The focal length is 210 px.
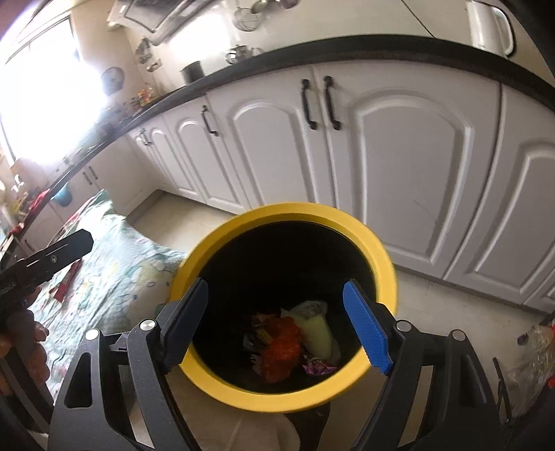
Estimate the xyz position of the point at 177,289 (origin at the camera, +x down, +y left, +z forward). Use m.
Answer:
(0.080, 0.129, 0.249)

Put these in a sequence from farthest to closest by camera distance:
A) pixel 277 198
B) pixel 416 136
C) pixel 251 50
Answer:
pixel 251 50, pixel 277 198, pixel 416 136

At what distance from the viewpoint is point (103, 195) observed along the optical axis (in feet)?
1.740

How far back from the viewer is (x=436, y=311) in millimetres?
523

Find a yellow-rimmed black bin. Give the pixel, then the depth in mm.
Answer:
(382, 257), 212 mm

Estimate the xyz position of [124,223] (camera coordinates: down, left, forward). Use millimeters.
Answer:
(-9, 301, 347)

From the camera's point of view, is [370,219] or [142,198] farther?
[142,198]

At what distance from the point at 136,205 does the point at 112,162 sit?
0.431 meters

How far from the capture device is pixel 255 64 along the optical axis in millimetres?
401

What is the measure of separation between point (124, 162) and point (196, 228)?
2.987ft

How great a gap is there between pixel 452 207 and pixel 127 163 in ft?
6.393

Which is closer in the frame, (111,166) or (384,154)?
(384,154)

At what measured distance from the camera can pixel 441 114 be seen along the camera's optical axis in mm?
263

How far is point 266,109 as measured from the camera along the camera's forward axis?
51.0 centimetres

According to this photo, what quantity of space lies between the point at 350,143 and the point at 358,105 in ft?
0.323

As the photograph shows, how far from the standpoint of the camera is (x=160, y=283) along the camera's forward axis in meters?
0.229

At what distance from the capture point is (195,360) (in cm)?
18.0

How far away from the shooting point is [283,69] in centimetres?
39.3
